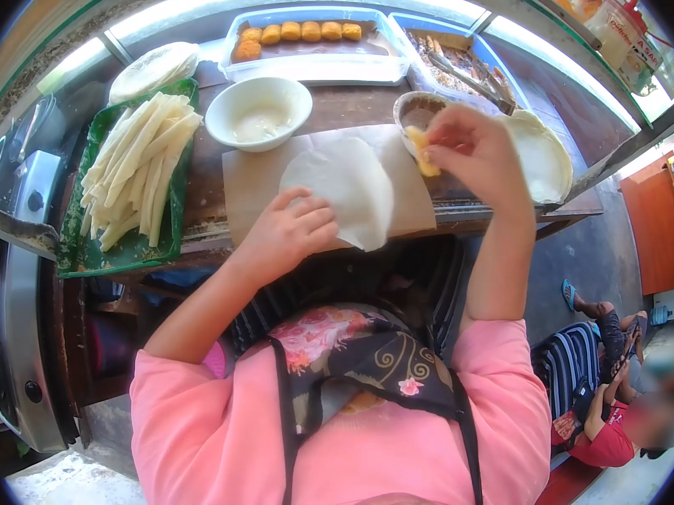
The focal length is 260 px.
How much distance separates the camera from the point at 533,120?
0.368 metres

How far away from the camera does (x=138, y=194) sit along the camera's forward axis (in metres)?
0.268

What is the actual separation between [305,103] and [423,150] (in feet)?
0.690

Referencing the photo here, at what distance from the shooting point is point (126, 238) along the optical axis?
0.301 metres

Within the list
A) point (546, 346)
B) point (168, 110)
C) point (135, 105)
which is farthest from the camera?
point (546, 346)

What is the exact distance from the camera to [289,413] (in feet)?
0.654

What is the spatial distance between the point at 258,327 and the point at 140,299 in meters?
0.479

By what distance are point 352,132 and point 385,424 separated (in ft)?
1.328

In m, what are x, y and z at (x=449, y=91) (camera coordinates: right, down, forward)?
(0.214, -0.306, 0.388)

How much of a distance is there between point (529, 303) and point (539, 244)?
399 millimetres

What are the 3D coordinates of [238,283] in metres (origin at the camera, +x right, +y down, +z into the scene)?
(-0.114, 0.036, 0.285)

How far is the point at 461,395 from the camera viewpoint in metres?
0.211

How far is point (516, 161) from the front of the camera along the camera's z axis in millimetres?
175

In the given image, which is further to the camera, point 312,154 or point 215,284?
point 312,154

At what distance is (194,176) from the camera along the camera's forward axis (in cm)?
34.4

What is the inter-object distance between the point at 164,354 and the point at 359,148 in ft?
1.266

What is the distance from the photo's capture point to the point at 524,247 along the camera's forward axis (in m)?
0.214

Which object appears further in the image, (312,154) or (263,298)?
(263,298)

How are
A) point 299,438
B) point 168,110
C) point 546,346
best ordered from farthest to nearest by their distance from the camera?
1. point 546,346
2. point 168,110
3. point 299,438

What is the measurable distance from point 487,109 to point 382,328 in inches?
18.91

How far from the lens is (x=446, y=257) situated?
2.018ft

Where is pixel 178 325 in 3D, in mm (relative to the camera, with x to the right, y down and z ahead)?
(-199, 91, 274)

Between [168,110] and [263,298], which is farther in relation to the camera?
[263,298]
